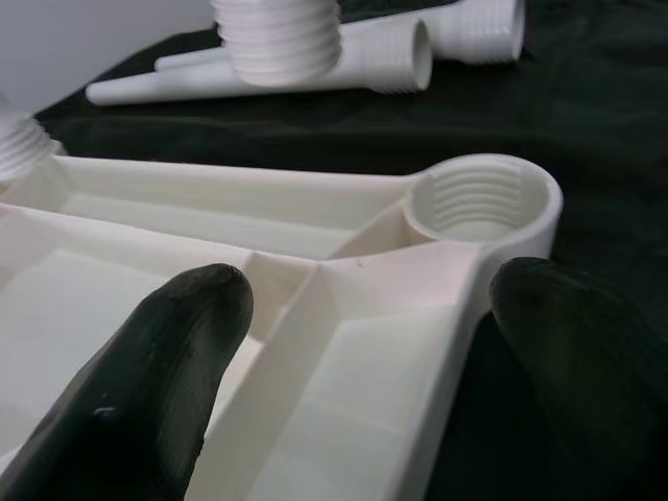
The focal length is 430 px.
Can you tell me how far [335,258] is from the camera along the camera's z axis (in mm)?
171

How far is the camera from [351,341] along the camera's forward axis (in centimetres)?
16.1

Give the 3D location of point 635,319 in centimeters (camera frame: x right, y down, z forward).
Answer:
(4.7, 1.1, 6.7)

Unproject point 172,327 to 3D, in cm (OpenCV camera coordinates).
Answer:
(-2.6, 1.2, 6.7)

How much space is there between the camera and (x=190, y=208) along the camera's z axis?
26.9 cm

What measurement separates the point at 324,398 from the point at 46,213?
8.66 inches

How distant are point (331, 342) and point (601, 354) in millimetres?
108

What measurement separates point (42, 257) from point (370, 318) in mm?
227

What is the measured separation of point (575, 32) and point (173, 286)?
1.349 ft

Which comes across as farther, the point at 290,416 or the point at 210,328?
the point at 290,416

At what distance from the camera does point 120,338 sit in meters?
0.065

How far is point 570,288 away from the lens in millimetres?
74

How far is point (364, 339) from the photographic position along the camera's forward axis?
0.525 ft

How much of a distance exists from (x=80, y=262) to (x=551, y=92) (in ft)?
1.063

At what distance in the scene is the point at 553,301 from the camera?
7.5cm

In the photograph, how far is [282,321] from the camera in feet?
0.487

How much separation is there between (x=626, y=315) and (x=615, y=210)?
14.4cm

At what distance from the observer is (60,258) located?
26.5 cm

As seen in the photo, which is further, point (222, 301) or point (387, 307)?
point (387, 307)

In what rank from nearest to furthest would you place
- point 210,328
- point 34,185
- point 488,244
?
point 210,328 < point 488,244 < point 34,185

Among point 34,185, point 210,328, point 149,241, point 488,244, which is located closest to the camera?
point 210,328

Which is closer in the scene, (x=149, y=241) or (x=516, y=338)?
(x=516, y=338)

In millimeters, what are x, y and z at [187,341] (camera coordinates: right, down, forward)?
(-24, 15, 68)
